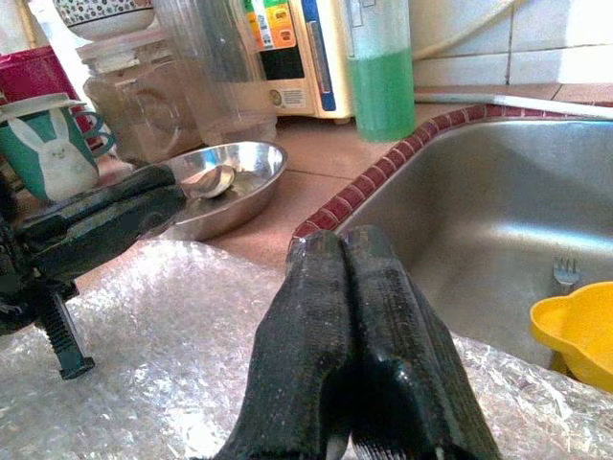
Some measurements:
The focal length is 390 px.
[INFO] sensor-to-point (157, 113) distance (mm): 434
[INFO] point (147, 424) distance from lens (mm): 149
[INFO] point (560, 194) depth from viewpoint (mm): 398
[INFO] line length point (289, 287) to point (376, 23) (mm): 331
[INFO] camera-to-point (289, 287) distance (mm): 71
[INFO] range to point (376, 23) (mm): 335
